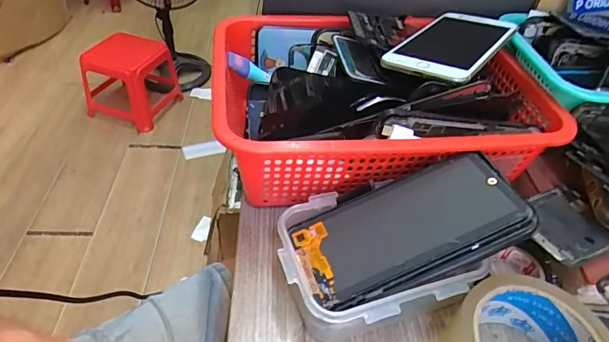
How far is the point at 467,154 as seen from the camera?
0.310m

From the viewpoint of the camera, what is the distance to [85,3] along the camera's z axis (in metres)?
2.258

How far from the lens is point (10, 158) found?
144.2 cm

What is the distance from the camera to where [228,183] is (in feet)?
3.202

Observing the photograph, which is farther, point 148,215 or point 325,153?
point 148,215

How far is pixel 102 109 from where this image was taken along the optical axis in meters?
1.572

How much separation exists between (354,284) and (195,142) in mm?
1297

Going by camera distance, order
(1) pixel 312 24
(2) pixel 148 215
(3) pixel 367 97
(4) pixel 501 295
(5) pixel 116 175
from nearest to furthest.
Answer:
(4) pixel 501 295 → (3) pixel 367 97 → (1) pixel 312 24 → (2) pixel 148 215 → (5) pixel 116 175

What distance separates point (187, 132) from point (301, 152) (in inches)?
52.24

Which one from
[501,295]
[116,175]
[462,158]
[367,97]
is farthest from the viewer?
[116,175]

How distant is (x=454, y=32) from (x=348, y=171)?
0.202 meters

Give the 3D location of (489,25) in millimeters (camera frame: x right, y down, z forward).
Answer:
(185, -146, 415)

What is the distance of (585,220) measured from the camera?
1.109 ft

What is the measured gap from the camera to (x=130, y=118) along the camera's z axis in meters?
1.540

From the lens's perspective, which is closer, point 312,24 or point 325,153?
point 325,153

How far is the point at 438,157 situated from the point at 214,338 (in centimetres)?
31.9

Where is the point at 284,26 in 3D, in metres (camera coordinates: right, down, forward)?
(-0.021, -0.152, 0.438)

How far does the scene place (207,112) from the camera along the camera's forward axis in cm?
161.5

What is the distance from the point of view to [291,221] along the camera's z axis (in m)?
0.320

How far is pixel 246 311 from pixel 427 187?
0.526 feet

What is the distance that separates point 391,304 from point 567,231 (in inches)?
6.85

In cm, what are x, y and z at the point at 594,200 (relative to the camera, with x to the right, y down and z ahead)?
(23.3, 2.3, 33.3)
